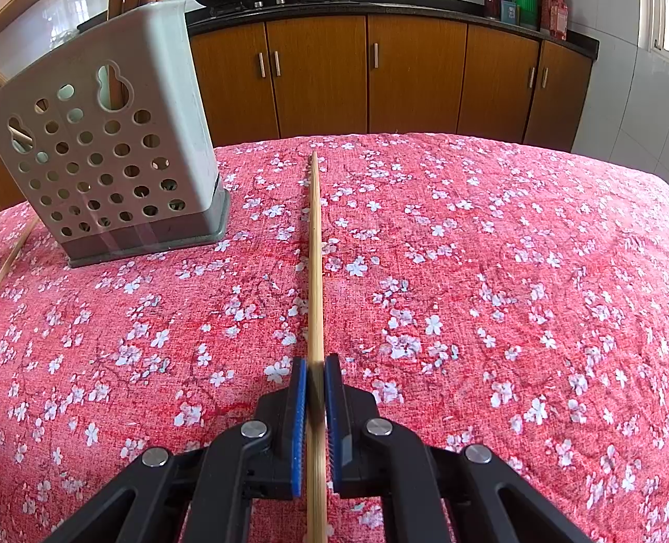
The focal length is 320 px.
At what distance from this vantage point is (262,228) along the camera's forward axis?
18.6cm

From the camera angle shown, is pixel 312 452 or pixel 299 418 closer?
pixel 299 418

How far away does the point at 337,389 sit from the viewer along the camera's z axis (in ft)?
0.288

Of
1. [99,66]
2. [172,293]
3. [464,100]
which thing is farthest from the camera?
[464,100]

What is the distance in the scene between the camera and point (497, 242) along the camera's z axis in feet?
0.574

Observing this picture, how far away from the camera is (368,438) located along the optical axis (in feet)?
0.224

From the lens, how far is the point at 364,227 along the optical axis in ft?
0.606

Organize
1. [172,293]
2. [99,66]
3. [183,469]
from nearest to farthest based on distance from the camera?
1. [183,469]
2. [99,66]
3. [172,293]

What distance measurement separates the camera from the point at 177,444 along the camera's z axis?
100 millimetres

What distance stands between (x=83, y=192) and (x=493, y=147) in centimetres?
33.2

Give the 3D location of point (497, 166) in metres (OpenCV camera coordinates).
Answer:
(0.142, -0.092, 0.243)

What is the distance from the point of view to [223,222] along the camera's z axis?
185 millimetres

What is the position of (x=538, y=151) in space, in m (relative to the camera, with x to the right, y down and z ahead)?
(0.221, -0.131, 0.278)

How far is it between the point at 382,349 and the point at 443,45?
129.7 cm

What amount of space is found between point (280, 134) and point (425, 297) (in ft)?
4.136

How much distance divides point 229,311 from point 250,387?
0.133 feet

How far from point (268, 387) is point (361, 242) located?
93 mm

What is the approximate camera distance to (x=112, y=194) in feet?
0.475

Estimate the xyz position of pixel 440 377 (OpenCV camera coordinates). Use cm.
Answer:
(4.3, 4.2, 12.0)

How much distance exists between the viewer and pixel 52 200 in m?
0.134

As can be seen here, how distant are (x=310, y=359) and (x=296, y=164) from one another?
0.543ft

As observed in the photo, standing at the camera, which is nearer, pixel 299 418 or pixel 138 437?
pixel 299 418

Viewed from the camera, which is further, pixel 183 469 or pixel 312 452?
pixel 312 452
